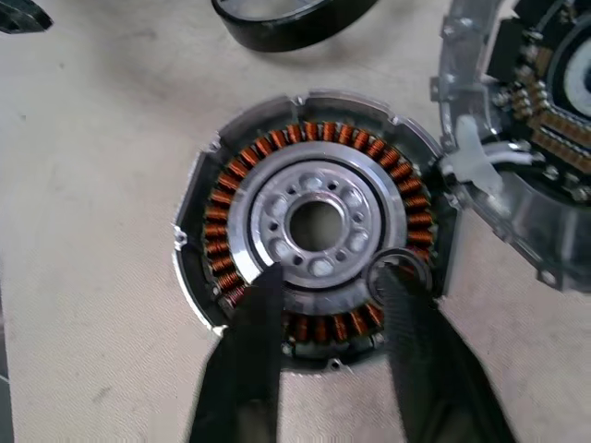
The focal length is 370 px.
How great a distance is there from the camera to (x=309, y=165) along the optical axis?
124 mm

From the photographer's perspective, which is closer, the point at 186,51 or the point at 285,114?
the point at 285,114

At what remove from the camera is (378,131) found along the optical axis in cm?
13.0

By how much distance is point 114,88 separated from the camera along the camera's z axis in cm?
16.7

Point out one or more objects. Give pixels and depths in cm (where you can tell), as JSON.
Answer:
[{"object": "tiny thin ring", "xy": [400, 269]}, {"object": "motor housing", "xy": [235, 198], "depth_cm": 12.5}]

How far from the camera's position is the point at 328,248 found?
118 millimetres

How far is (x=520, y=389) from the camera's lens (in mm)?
123

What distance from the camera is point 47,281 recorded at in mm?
145

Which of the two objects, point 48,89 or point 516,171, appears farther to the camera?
point 48,89

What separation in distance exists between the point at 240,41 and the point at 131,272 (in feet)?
0.35

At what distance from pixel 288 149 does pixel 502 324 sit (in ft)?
0.32

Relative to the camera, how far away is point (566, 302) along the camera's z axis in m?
0.13

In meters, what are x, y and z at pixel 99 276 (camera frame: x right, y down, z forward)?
(-0.077, 0.024, 0.144)

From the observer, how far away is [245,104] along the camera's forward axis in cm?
16.0

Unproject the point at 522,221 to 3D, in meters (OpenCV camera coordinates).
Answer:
(0.059, 0.001, 0.093)

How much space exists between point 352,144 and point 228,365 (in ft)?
0.29

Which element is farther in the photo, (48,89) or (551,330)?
(48,89)

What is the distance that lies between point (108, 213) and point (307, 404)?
0.11 m
